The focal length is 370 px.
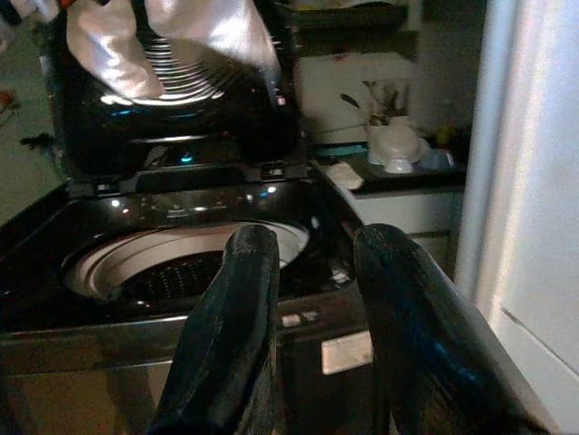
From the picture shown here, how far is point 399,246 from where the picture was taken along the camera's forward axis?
3.30 inches

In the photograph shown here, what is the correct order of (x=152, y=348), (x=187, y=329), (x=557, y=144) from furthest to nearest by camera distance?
(x=152, y=348) > (x=557, y=144) > (x=187, y=329)

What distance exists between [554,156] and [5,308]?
620mm

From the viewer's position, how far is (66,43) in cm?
64.5

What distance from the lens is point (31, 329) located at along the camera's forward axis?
40.9cm

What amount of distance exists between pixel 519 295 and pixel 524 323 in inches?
0.91

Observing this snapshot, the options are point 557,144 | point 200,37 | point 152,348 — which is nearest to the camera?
point 557,144

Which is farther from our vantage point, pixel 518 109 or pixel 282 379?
pixel 282 379

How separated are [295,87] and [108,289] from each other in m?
0.554

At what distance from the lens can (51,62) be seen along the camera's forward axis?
66.7 cm

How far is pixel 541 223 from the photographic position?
28.4 centimetres

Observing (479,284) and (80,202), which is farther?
(80,202)

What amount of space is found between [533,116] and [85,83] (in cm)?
69.6

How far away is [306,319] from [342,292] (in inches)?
2.05

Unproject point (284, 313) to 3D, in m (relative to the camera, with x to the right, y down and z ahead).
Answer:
(-0.006, 0.113, 0.417)

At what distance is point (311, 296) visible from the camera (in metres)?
0.426

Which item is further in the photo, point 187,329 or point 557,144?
point 557,144

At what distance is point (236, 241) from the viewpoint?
0.303 ft

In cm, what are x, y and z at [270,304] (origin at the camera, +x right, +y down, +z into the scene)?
(-0.4, 1.7, 7.0)

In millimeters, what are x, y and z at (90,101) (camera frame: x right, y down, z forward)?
(-366, -206, 672)

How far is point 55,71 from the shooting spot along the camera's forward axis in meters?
0.667

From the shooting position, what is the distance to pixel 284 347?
1.351 ft

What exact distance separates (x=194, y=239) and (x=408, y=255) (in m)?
0.730
